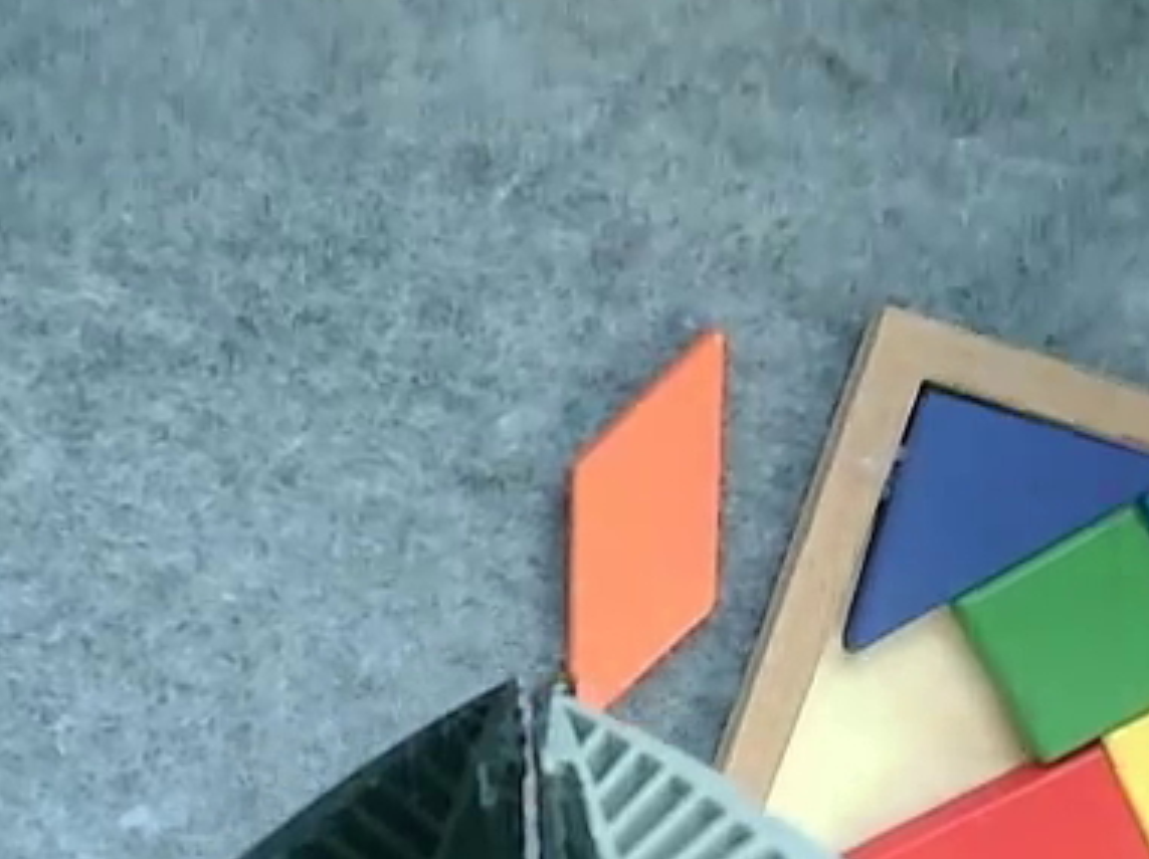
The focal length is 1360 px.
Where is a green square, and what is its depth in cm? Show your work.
Location: (1093, 625)
Edge pixels: (1043, 551), (1137, 716)
Span in the image = √((1137 − 1043)² + (716 − 551)²) = 190 px
Real span ≈ 3.5 cm
Distance = focal length × real span ÷ span in the image = 1360 × 3.5 ÷ 190 = 25.1 cm
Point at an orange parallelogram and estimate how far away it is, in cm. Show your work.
Location: (640, 516)
Edge pixels: (567, 515), (721, 520)
Span in the image = √((721 − 567)² + (520 − 515)²) = 154 px
Real span ≈ 2.7 cm
Distance = focal length × real span ÷ span in the image = 1360 × 2.7 ÷ 154 = 23.8 cm
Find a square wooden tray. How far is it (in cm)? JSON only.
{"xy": [806, 574], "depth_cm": 23.9}
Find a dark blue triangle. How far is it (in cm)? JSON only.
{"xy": [984, 492], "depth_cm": 23.7}
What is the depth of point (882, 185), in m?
0.24
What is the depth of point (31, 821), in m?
0.25
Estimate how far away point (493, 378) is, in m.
0.24
